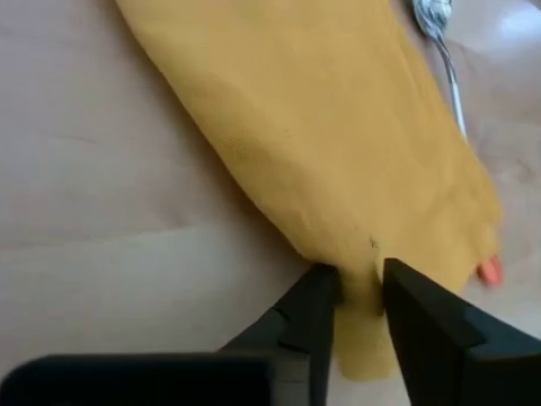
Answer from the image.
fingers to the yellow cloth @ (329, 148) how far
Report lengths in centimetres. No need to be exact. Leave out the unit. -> 4
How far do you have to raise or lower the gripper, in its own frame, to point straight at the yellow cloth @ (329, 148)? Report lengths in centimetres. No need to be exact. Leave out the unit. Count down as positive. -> -3
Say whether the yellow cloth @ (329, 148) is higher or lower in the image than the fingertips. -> higher
